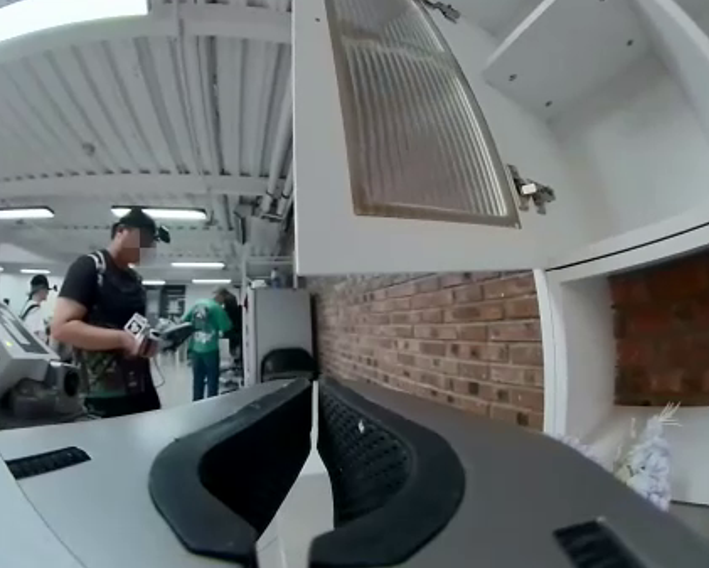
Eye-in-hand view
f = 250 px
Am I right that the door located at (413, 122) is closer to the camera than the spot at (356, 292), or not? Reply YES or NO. YES.
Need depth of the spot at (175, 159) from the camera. Maybe 205.8 cm.
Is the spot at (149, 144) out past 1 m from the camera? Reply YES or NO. YES.
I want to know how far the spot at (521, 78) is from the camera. I'd estimate 31.6 cm.
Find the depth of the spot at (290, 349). 204.4 cm or so.
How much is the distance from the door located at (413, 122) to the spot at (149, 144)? roughly 279.2 cm
